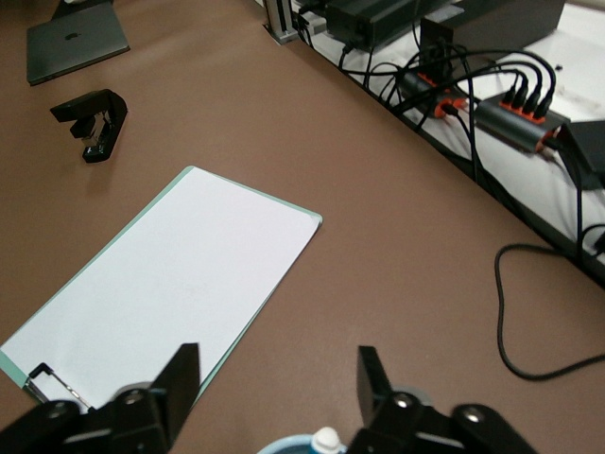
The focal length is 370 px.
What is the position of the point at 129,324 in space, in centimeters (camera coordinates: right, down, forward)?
(-17.8, 9.8, 37.1)

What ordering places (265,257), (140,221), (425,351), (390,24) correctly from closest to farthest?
(425,351) < (265,257) < (140,221) < (390,24)

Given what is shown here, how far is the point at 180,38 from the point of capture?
774 millimetres

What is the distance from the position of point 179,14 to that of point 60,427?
968mm

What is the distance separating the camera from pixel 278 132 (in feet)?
1.741

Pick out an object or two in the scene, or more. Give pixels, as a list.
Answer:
- marker [325,442]

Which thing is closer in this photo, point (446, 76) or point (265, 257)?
point (265, 257)

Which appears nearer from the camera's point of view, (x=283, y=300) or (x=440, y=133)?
(x=283, y=300)

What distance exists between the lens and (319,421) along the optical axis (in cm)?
29.5

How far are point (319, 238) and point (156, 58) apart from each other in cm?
57.8

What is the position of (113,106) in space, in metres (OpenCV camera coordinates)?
(-0.311, -0.199, 0.591)

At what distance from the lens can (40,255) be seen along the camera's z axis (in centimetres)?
45.2

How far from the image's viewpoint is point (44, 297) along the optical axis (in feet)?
1.349

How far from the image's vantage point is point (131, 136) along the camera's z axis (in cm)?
58.0

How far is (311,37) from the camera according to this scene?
69.8cm

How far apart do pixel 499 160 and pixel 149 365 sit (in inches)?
17.74

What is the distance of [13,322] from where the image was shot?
397 mm

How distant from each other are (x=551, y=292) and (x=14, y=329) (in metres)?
0.544
